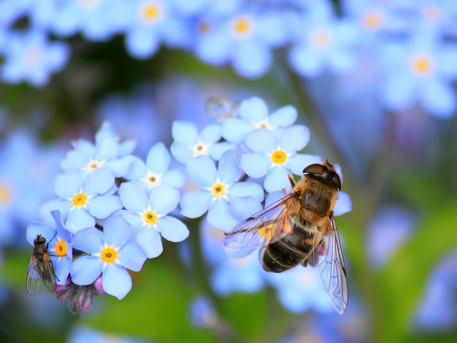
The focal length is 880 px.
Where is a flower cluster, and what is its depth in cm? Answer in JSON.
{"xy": [150, 198], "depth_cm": 8.6}
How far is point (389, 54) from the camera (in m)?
0.124
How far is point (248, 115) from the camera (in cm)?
9.3
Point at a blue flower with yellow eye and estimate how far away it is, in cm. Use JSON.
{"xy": [216, 190], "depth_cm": 8.8}
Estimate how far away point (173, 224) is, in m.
0.085
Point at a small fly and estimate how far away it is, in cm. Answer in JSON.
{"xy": [41, 267], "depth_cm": 8.4}
